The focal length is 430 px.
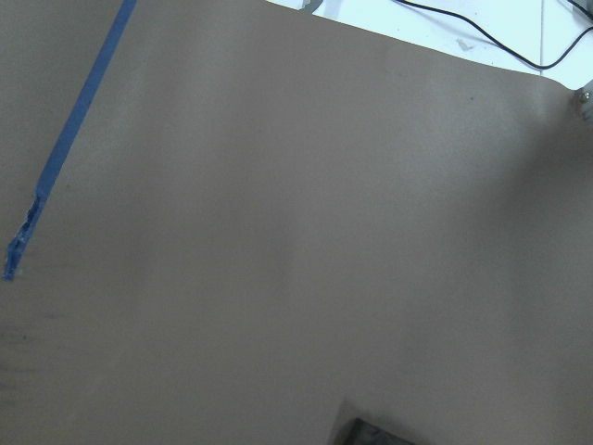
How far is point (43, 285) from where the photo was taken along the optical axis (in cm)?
25.8

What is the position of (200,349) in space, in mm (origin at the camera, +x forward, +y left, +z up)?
(259, 58, -75)

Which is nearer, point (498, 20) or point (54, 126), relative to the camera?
point (54, 126)

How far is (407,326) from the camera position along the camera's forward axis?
282 millimetres

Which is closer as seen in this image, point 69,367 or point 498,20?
point 69,367

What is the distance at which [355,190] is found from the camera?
0.307m

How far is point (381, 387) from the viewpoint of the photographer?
268mm

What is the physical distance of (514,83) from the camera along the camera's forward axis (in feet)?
1.167

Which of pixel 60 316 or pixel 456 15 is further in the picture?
pixel 456 15

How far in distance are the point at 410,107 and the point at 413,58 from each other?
0.046 m

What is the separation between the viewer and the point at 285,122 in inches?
12.43

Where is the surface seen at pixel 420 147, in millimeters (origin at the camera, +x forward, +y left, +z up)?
(325, -93, 58)

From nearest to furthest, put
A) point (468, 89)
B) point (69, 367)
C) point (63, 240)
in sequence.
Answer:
1. point (69, 367)
2. point (63, 240)
3. point (468, 89)

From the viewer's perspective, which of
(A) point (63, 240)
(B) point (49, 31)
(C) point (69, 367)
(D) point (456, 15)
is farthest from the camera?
(D) point (456, 15)

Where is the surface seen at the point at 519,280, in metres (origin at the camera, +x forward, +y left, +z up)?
(0.303, -0.156, -0.039)

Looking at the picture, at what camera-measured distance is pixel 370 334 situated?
0.277m

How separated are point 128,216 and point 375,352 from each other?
181 mm

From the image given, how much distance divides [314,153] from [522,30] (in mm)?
384

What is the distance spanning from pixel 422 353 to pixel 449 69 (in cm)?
22.7

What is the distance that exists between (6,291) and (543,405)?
1.120 ft

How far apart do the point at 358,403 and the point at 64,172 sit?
23.7 cm

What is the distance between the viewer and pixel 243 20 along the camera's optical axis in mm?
338

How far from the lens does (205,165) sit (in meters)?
0.296
